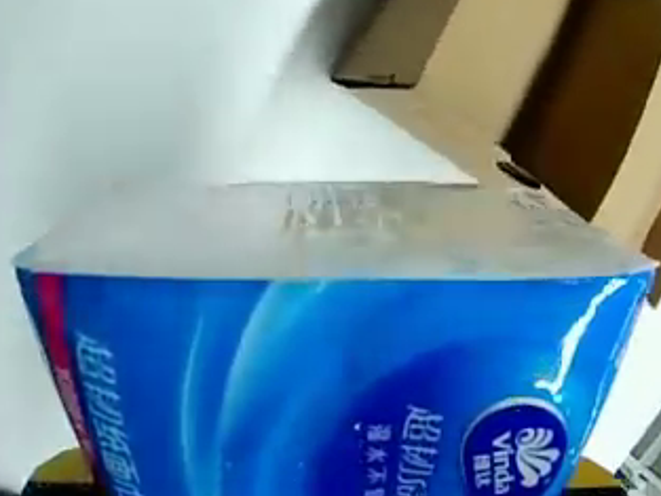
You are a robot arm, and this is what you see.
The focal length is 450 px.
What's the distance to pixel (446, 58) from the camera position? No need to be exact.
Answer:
Roughly 27 centimetres
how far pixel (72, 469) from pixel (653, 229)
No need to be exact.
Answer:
Roughly 44 centimetres
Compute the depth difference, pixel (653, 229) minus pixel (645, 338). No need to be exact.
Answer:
Roughly -21 centimetres
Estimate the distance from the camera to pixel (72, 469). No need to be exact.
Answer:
Roughly 8 centimetres
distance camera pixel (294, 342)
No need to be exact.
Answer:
Roughly 5 centimetres
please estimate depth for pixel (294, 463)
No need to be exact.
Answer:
Roughly 6 centimetres
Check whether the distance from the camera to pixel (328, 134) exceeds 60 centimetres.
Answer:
No
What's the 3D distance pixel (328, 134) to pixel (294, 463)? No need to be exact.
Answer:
Roughly 23 centimetres
